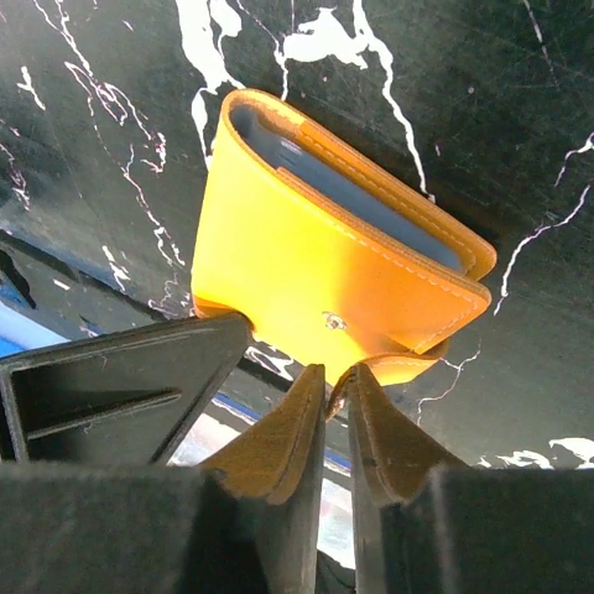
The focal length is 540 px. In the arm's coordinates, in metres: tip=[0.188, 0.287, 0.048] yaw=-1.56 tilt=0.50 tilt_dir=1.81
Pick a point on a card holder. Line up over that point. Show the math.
Card holder: pixel (335, 256)
Going straight down, the gripper lands at: (358, 331)
Error right in the picture ≈ -0.007 m
Error up in the picture ≈ 0.031 m
Picture right, in the arm's axes = (cos(yaw), sin(yaw)) = (cos(-1.56), sin(-1.56)) = (0.011, -1.000)
Picture up, in the arm's axes = (-sin(yaw), cos(yaw)) = (1.000, 0.011)
Move = error right * picture right + error up * picture up = -0.007 * (0.011, -1.000) + 0.031 * (1.000, 0.011) = (0.031, 0.007) m
New position = tip + move = (0.188, 0.287) + (0.031, 0.007) = (0.219, 0.294) m
Distance to move = sqrt(0.031^2 + 0.007^2) = 0.032 m
Lined up before moving (within 0.02 m)? 0.032 >= 0.02, so no
